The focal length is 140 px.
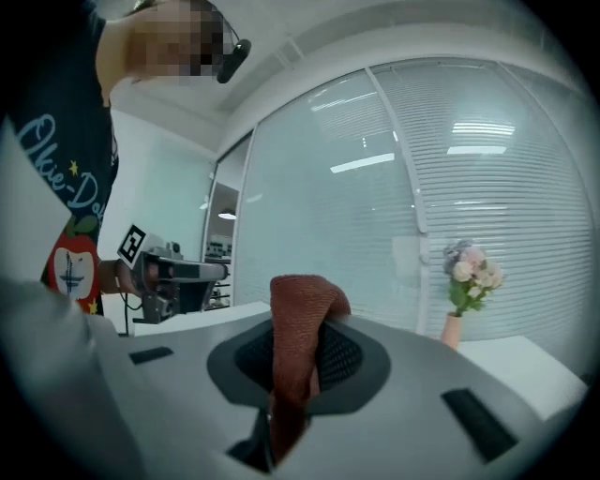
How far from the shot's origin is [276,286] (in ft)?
0.25

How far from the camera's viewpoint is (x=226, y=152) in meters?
1.58

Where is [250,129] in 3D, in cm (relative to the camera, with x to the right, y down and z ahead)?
(-55.3, -116.9, 124.4)

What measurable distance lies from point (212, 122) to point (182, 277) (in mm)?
2691

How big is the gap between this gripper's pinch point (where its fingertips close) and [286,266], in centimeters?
62.4

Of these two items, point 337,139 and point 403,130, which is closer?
point 403,130

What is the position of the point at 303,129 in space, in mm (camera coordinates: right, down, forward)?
(6, -714, 791)

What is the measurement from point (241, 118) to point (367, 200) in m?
2.08

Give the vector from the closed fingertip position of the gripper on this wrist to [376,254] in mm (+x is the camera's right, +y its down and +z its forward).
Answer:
(279, 5, 375)

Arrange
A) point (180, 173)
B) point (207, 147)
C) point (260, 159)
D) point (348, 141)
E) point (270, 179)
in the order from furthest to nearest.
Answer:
1. point (207, 147)
2. point (180, 173)
3. point (260, 159)
4. point (270, 179)
5. point (348, 141)

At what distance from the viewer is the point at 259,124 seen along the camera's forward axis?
1.16 metres

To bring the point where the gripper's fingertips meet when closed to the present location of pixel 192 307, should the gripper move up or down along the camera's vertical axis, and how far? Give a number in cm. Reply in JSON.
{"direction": "down", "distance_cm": 7.0}

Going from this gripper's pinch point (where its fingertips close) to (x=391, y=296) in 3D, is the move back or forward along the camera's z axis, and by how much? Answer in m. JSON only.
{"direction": "forward", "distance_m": 0.321}

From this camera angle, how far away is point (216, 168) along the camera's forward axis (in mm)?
1739

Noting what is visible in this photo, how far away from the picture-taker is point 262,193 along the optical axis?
3.007 feet

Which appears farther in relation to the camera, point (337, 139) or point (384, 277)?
point (337, 139)

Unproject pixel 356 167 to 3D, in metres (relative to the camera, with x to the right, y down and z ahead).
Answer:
(0.240, -0.315, 0.561)

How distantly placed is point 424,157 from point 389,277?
1.569ft

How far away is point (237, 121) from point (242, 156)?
58.3 centimetres

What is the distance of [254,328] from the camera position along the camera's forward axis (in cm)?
7.1

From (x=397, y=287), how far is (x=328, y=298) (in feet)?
1.59

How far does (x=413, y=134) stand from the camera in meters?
0.42

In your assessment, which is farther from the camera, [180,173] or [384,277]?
[180,173]

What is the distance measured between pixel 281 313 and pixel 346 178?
0.64 meters

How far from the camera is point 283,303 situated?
73 millimetres

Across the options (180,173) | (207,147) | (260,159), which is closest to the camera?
(260,159)

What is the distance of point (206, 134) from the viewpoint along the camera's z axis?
5.140ft
